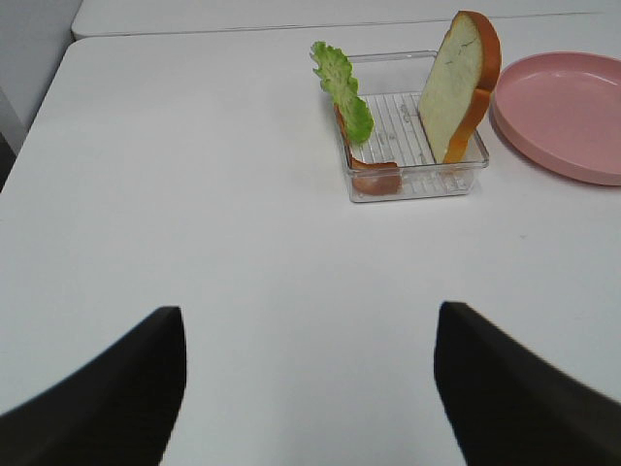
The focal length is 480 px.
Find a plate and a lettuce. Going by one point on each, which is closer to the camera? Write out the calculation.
Plate: pixel (557, 101), depth ≈ 56.9 cm
Lettuce: pixel (340, 83), depth ≈ 50.5 cm
Depths: 50.5 < 56.9
Closer: lettuce
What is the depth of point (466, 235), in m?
0.448
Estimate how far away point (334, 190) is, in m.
0.485
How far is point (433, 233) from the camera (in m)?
0.450
